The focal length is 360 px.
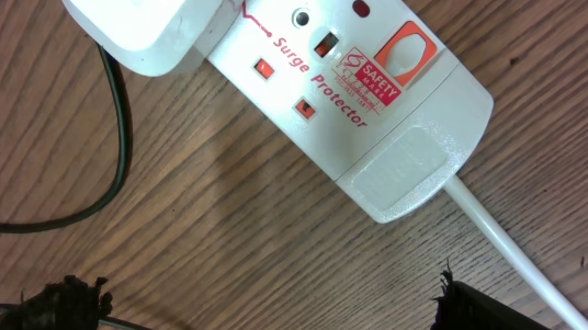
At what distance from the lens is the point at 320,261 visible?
18.7cm

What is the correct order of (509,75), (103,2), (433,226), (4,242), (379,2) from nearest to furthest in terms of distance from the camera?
1. (103,2)
2. (379,2)
3. (509,75)
4. (433,226)
5. (4,242)

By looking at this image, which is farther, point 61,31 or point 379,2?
point 61,31

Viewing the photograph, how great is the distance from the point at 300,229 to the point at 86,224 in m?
0.122

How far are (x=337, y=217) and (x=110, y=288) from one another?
143 millimetres

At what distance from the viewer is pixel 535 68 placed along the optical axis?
152mm

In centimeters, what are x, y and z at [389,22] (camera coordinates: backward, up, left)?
(-13.1, 5.1, -3.4)

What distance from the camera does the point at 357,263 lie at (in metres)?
0.185

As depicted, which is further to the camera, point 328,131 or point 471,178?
point 471,178

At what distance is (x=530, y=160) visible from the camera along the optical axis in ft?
0.533

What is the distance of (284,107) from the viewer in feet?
0.458

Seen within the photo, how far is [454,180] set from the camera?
0.154 m

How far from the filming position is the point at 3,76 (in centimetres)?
17.3

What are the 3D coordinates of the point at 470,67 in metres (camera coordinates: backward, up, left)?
(-0.154, 0.041, -0.073)

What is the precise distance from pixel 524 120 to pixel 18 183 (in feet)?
0.851

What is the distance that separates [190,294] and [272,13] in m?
0.157

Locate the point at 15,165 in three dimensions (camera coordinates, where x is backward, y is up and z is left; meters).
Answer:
(-0.188, 0.000, 0.156)

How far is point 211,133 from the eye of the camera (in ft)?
0.566

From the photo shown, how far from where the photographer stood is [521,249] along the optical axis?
174 mm

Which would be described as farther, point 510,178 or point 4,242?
point 4,242

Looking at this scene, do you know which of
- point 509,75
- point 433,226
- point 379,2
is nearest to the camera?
point 379,2

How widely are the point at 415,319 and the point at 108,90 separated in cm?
19.8

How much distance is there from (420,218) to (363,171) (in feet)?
0.171
